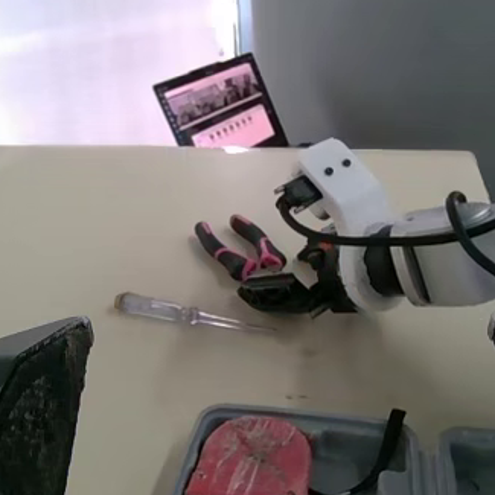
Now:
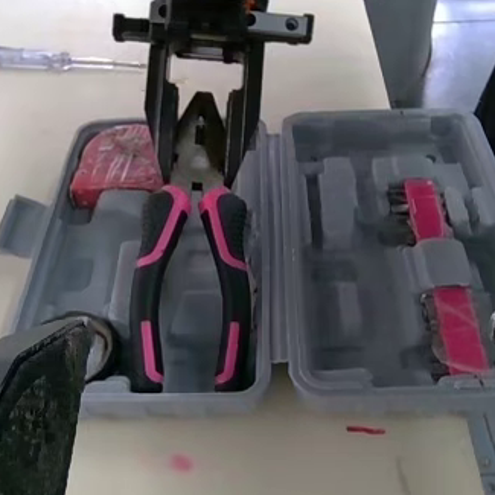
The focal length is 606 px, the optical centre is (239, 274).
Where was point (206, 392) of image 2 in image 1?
out of view
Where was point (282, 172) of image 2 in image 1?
out of view
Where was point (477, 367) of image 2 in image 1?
out of view
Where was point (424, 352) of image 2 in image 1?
out of view
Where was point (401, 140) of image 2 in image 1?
out of view
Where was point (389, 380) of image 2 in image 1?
out of view
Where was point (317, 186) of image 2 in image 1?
out of view
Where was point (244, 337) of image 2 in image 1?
out of view
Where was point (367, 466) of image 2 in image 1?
out of view
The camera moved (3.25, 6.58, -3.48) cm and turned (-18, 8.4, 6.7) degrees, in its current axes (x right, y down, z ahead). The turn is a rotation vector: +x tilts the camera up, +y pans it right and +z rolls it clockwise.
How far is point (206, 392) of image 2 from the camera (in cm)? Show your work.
In image 1: out of view, so can't triangulate
Depth ≈ 26.8 cm
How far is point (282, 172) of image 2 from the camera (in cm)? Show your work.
In image 1: out of view, so can't triangulate
Depth ≈ 33.4 cm
